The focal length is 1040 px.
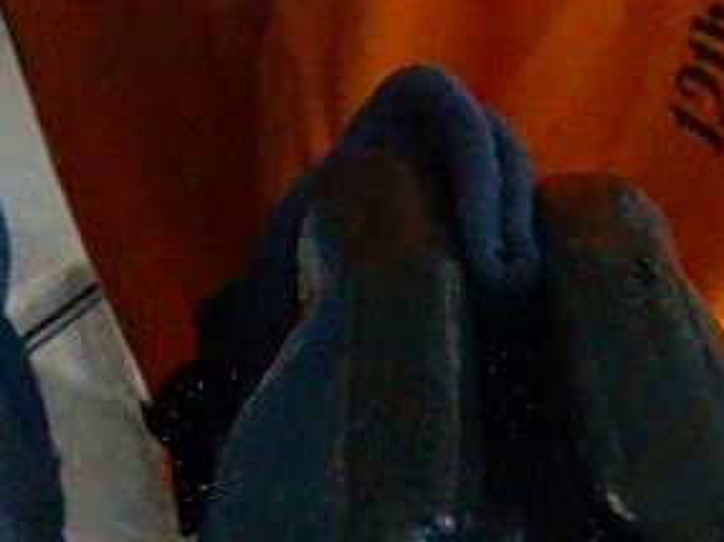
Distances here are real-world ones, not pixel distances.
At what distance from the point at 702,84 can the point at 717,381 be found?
0.20 meters

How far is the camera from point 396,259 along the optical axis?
0.07 metres

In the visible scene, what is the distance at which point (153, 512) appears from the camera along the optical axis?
87.1 cm

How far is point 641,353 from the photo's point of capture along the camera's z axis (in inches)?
2.62

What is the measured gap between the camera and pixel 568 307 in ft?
0.23

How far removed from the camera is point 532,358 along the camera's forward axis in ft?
0.24

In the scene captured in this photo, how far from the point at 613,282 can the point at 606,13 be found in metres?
0.21

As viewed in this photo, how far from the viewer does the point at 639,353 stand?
0.218 ft

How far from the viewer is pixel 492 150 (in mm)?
85

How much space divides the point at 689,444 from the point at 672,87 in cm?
20.5

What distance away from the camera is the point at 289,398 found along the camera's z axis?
6.7cm

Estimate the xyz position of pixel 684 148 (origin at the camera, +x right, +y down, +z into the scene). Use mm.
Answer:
(79, -30, 244)

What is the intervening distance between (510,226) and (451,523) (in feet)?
0.09

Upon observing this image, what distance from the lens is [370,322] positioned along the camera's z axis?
69mm

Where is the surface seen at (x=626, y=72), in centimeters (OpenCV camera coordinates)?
(6.9, -5.2, 26.1)

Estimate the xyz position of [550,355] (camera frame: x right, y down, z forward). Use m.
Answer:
(0.013, 0.006, 0.070)
